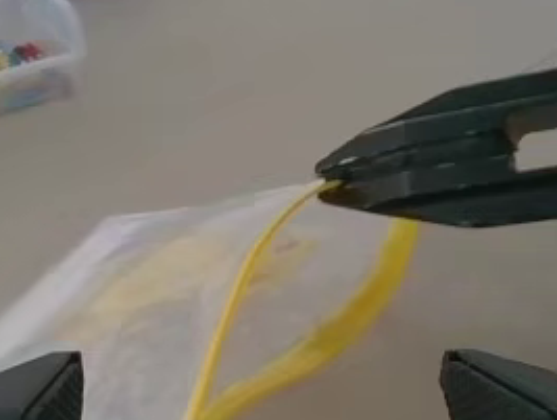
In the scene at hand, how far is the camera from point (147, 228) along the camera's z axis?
0.347 meters

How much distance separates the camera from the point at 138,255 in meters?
0.328

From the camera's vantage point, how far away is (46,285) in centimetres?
31.8

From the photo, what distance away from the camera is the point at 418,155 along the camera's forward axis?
210mm

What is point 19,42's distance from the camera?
537 mm

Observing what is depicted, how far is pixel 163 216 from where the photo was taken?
35.4 centimetres
